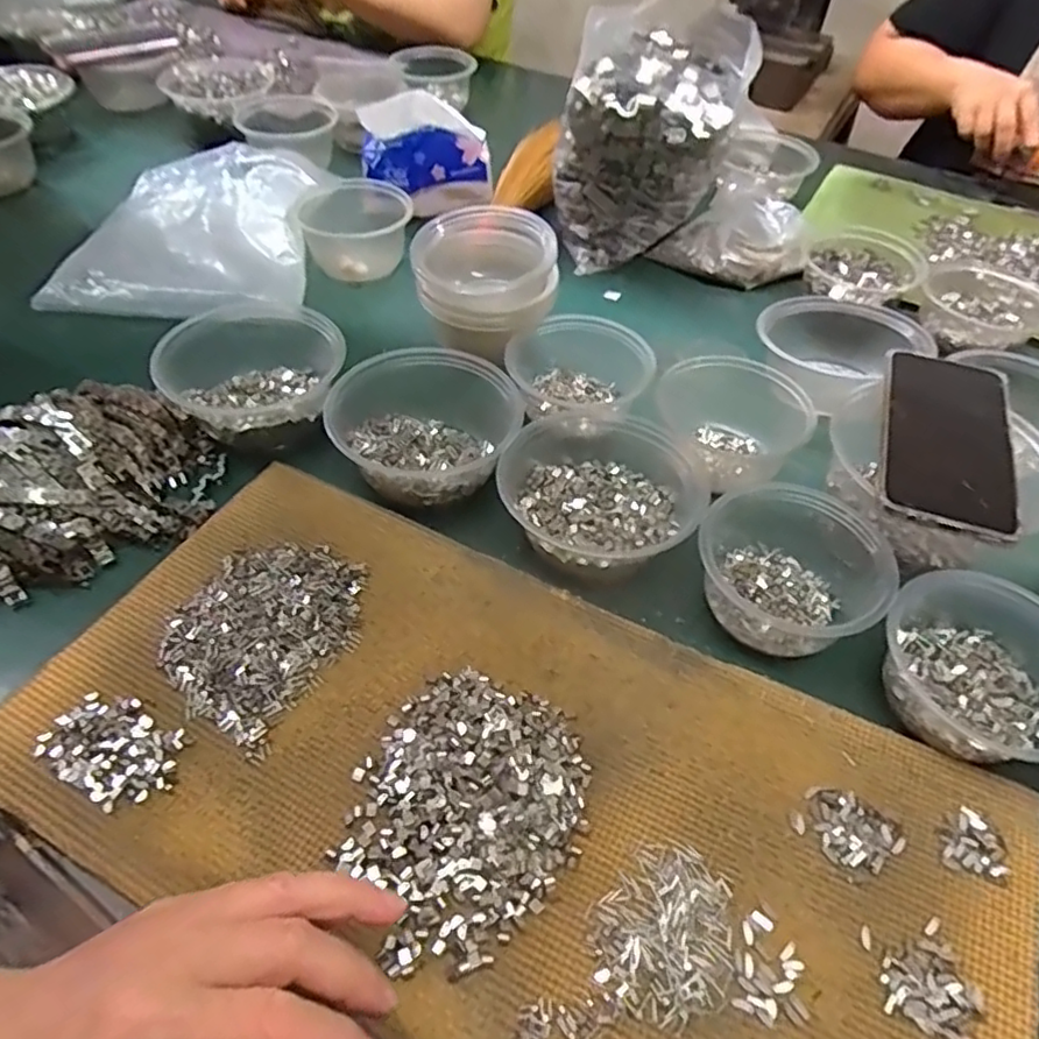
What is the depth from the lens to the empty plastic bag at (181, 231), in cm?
74.9
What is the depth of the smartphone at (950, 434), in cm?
46.1
